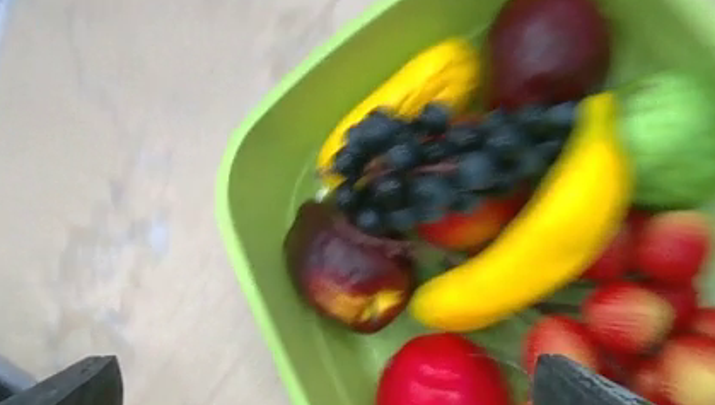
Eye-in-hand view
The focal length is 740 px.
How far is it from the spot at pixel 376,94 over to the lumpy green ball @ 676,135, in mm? About 173 millimetres
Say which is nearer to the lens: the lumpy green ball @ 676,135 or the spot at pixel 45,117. The lumpy green ball @ 676,135
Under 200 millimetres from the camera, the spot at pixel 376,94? No
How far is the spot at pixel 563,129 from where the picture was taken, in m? About 0.367 metres
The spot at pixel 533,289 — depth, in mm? About 360 millimetres
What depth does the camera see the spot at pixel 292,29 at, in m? About 0.535 metres
